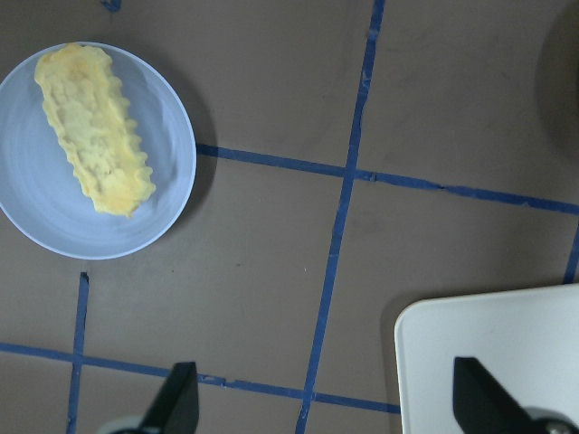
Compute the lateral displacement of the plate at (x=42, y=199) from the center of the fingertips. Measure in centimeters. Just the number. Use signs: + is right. -25.7
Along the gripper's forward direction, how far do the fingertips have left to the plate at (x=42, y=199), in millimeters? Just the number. 259
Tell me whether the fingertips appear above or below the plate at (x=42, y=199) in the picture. below
